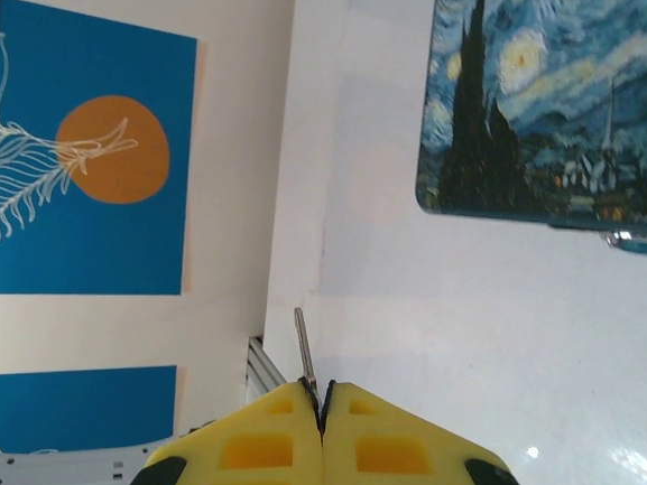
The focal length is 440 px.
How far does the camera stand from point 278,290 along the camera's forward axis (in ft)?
2.17

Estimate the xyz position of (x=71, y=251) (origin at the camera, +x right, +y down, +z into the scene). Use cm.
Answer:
(-38.2, 1.4, 65.9)

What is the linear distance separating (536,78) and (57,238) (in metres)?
0.68

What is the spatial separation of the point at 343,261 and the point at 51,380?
1.733 feet

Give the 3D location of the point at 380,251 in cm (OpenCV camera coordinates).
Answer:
(5.2, 0.8, 39.9)

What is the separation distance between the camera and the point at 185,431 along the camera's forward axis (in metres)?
0.76

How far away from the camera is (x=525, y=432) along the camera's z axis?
0.24 meters

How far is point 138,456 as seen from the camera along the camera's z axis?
1.337 ft

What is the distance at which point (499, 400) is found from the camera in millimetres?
262

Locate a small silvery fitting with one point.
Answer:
(626, 241)

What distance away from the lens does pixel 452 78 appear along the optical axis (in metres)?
0.20

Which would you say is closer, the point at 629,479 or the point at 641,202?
the point at 641,202

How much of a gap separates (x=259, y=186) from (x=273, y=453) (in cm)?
70.5

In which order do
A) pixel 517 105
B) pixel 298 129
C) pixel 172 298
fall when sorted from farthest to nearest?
pixel 172 298, pixel 298 129, pixel 517 105

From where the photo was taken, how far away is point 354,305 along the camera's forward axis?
1.441ft

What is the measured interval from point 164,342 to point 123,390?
0.331 feet

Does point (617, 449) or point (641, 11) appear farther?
point (617, 449)

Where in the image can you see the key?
[302,345]

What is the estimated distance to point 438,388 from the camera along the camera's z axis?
0.31m
